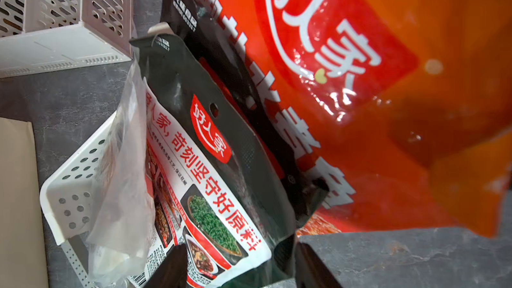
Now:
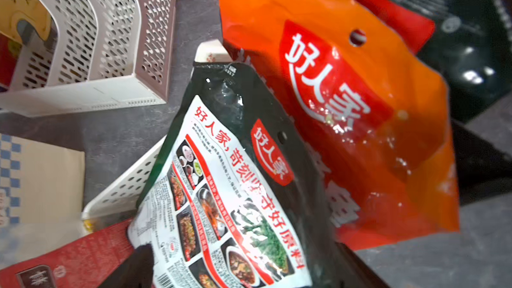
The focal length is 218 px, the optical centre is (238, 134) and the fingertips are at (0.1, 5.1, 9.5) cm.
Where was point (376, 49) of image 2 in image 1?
out of view
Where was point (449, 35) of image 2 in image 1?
out of view
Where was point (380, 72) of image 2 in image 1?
out of view
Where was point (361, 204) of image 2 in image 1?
[358, 186]
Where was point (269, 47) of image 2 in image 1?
out of view
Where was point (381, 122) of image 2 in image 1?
[395, 80]
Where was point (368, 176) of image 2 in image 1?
[369, 154]
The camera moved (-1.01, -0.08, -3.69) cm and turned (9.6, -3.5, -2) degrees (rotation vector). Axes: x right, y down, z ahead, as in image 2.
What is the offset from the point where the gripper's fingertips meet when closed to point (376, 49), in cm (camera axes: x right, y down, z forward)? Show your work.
Same point in image 1: out of view, so can't triangulate
Depth ≈ 10.6 cm
Right of the camera ≈ 6.7 cm
Down from the camera ≈ -3.8 cm
From the fingertips = (right, down, depth) - fingertips = (6.7, -3.8, 10.6) - (0.1, 5.1, 9.5) = (6.6, -8.9, 1.1) cm
Between the fingers? no
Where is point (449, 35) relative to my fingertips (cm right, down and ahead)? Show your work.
Same point in image 1: out of view, so can't triangulate
Depth ≈ 11.8 cm
Right of the camera ≈ 11.5 cm
Down from the camera ≈ -5.0 cm
From the fingertips = (right, down, depth) - fingertips = (11.5, -5.0, 11.8) - (0.1, 5.1, 9.5) = (11.4, -10.1, 2.3) cm
Between the fingers? no
